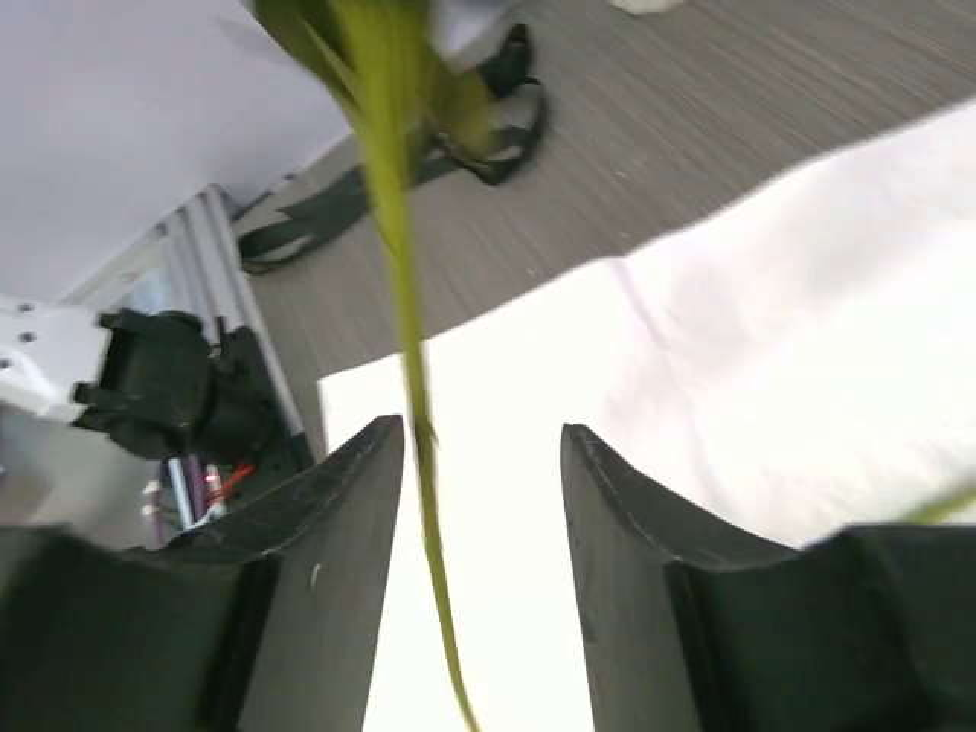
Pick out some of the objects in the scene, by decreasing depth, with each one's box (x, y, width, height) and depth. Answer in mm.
black strap: [238, 24, 311, 250]; 554 mm
white cloth: [320, 104, 656, 628]; 349 mm

